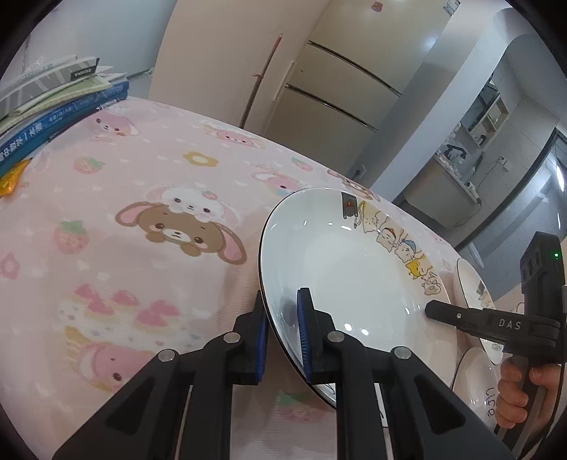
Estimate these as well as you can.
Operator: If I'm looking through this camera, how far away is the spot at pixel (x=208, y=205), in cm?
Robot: approximately 16.3 cm
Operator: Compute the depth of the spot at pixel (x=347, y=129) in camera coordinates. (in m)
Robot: approximately 0.965 m
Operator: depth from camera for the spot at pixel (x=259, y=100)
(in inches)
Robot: approximately 41.6 in
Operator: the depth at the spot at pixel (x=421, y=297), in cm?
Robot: approximately 18.5 cm
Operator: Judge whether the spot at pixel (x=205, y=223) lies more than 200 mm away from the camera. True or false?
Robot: false
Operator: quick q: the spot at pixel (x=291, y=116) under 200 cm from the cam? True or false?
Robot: true
